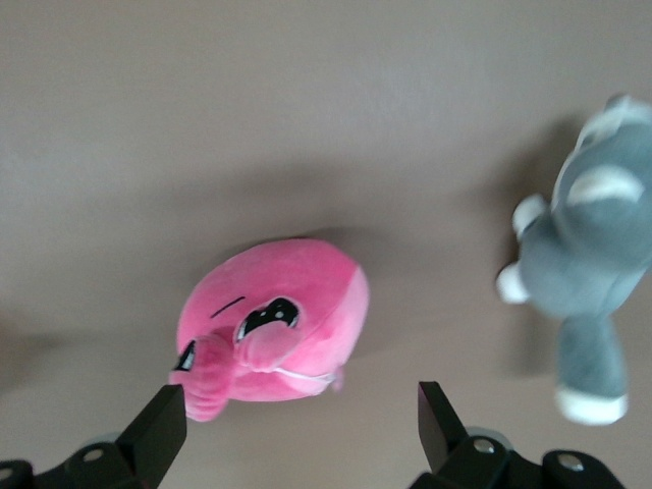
[request] What move in the plane normal to the approach direction makes the tool tip face the grey-and-white dog plush at 592,255 head-on?
A) right: 21.7 cm and down: 3.6 cm
B) right: 21.7 cm and up: 3.6 cm
C) left: 21.7 cm and up: 3.6 cm
D) left: 21.7 cm and down: 3.6 cm
[reply] B)
[request] How deep is the pink toy at 274,327 relative to the fingertips, in the gripper's pointing direction?
A) 5.0 cm
B) 2.7 cm
C) 1.4 cm
D) 9.4 cm
[reply] D)
[request] Is the gripper lined up with the pink toy at 274,327 to within 1.2 cm?
A) Yes
B) No
[reply] B)
[request] How far in the gripper's pointing direction does the grey-and-white dog plush at 592,255 lie beyond the fingertips?
A) 21.0 cm
B) 14.2 cm
C) 9.6 cm
[reply] B)
